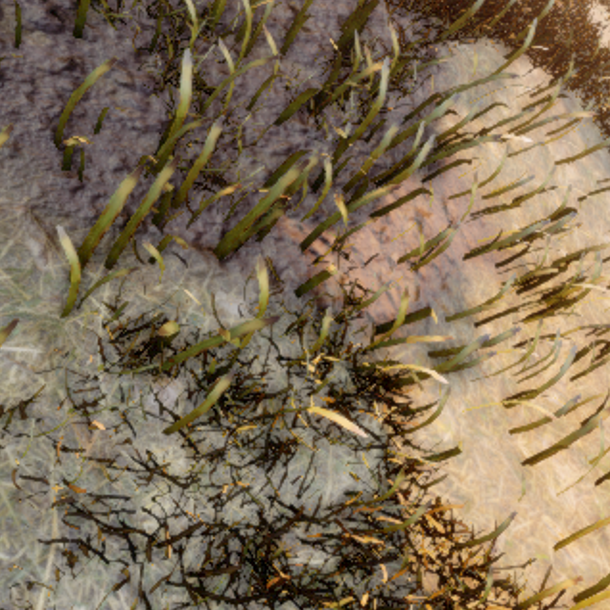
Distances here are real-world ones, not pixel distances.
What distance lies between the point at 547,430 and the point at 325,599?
360cm

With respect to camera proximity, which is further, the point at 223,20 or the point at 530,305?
the point at 530,305

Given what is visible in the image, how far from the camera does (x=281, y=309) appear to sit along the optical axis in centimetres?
499

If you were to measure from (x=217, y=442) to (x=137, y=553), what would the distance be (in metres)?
0.85

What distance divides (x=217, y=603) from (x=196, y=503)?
1.92ft

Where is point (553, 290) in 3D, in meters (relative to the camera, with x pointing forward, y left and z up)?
(7.63, -3.24, 0.19)

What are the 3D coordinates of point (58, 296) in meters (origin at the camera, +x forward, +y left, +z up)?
(4.25, 1.56, 0.08)

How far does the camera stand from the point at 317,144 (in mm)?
5940

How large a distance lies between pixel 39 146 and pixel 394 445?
361 cm

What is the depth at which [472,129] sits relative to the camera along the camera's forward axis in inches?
304

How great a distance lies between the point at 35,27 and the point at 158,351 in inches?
115

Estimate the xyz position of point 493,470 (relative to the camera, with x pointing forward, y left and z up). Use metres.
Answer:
(5.86, -1.84, -1.57)

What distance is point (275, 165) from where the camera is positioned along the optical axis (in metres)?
5.56

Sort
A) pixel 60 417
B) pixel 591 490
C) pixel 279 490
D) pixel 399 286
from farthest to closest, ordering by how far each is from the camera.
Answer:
pixel 591 490, pixel 399 286, pixel 279 490, pixel 60 417

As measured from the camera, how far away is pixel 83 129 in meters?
4.86

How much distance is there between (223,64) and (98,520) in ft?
13.4

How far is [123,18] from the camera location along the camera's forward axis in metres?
5.52

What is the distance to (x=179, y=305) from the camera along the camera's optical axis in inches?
169

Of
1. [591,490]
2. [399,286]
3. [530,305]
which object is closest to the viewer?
[399,286]

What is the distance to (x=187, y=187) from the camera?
4.68 metres

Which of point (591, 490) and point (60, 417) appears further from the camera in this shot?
point (591, 490)

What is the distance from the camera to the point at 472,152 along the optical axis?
762cm

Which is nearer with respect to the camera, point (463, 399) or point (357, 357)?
point (357, 357)
